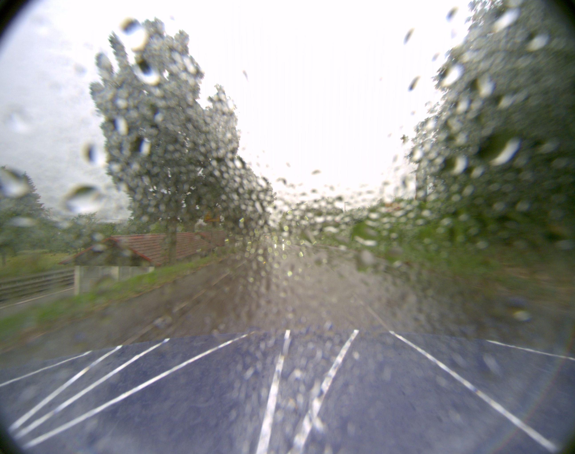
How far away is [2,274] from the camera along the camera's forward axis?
18498 mm

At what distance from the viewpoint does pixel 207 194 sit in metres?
8.99

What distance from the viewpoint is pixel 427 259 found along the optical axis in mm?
7975

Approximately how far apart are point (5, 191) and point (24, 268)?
54.6 metres

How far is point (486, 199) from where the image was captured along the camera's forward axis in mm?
6111

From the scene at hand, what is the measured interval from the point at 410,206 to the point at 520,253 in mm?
18804

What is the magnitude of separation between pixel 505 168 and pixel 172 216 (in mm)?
11570

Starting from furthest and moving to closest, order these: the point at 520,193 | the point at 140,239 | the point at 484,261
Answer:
the point at 140,239 > the point at 484,261 > the point at 520,193

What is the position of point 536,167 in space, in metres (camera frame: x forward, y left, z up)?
(4.43, -5.45, 1.36)

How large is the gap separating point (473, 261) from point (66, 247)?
46166 millimetres

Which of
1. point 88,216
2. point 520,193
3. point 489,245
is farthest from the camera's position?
point 88,216

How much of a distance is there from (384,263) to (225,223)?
14.0 m

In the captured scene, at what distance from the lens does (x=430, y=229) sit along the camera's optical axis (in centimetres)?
1096

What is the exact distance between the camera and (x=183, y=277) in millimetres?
6816

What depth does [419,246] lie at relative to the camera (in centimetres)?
971

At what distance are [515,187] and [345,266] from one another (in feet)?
19.2

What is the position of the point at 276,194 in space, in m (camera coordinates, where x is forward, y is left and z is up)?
(30.40, 1.75, 5.22)

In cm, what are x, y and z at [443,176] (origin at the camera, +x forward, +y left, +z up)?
(1071, -822, 281)

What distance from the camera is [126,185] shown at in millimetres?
7116

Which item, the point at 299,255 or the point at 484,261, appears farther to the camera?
the point at 299,255

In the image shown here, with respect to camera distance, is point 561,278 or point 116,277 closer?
point 561,278

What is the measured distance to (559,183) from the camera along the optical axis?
13.5ft
